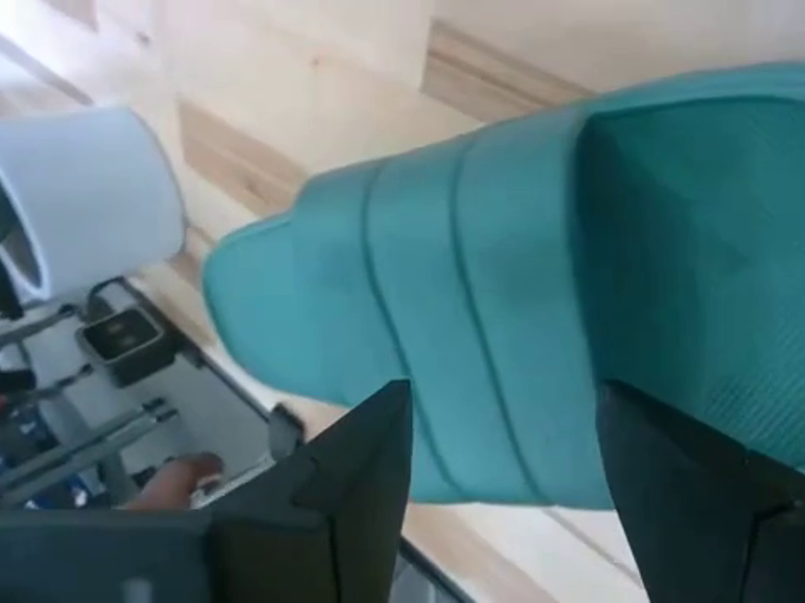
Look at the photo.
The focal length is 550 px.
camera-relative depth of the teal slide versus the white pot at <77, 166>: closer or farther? closer
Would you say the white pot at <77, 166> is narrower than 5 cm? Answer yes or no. No.
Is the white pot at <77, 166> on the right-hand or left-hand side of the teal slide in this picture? left
